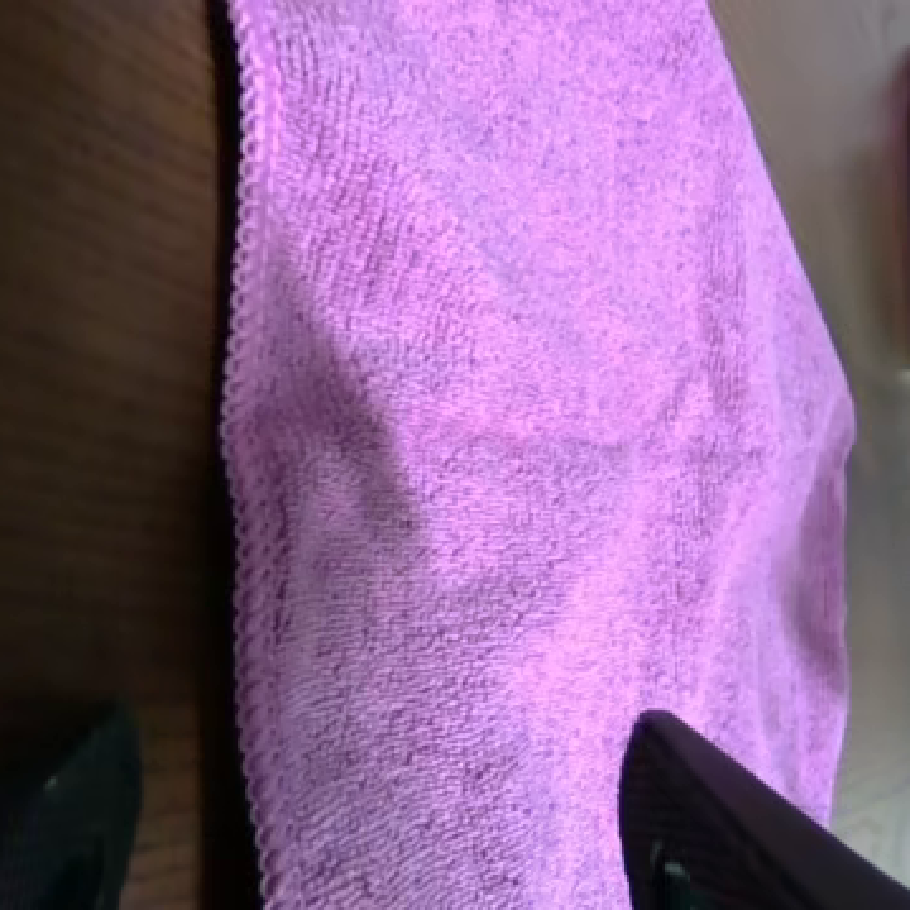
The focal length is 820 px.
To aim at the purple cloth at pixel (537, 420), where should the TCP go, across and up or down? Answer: Right 3.3 centimetres and up 0.6 centimetres.
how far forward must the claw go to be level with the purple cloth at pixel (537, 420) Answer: 8.0 centimetres.
